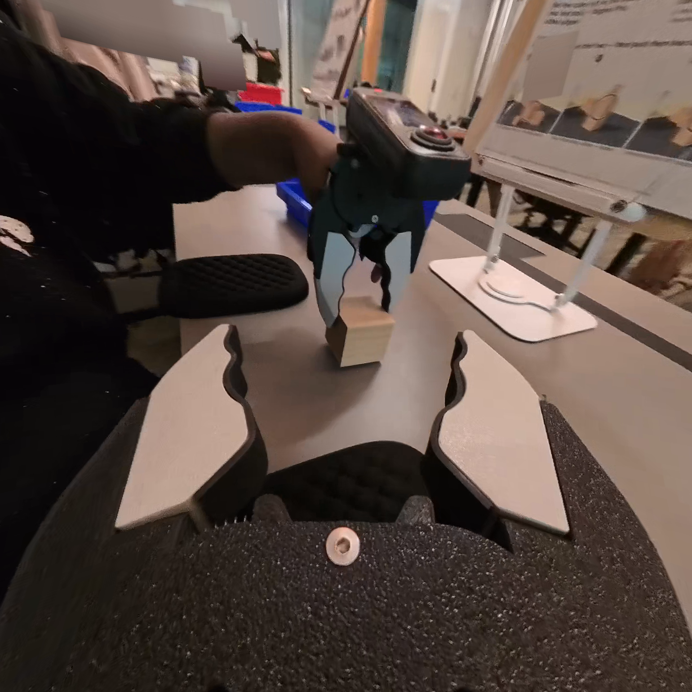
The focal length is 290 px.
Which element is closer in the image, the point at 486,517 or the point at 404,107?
the point at 486,517

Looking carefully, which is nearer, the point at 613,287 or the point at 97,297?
the point at 97,297

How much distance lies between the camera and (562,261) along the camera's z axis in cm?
59.6

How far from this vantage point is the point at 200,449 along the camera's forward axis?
0.070 meters

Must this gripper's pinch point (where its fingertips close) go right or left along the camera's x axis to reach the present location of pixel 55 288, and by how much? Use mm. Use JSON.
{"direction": "left", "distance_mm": 244}

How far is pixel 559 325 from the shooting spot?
0.403m

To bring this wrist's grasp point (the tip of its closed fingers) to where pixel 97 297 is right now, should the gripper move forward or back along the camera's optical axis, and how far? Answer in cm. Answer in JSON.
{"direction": "forward", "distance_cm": 15.6}

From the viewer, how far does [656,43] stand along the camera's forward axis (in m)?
0.270

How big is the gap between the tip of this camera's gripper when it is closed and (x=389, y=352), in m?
0.193

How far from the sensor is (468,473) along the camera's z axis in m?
0.065

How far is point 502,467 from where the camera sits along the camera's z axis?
0.067m

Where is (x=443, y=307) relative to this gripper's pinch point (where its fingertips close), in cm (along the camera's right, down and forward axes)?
(13.8, -4.4, 26.8)

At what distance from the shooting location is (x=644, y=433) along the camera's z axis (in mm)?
281

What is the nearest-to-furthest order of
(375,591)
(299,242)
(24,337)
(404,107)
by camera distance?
(375,591), (404,107), (24,337), (299,242)

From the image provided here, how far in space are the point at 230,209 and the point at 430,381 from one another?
0.557 meters

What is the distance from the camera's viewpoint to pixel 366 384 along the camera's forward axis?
290 mm

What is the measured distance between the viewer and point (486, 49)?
4532 mm

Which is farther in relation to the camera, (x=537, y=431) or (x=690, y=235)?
(x=690, y=235)

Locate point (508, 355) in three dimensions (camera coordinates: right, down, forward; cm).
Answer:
(19.3, 1.2, 34.7)

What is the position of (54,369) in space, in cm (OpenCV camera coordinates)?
(-23.5, 1.9, 23.4)

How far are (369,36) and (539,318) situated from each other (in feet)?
18.661

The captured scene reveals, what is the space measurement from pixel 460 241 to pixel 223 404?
650 millimetres

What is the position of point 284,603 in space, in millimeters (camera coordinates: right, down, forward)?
(-9, 38, 43)

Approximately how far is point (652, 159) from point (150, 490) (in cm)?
44.0

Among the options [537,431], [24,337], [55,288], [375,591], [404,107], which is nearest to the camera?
[375,591]

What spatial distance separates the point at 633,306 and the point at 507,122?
1.177 feet

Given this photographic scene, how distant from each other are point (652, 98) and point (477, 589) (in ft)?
1.451
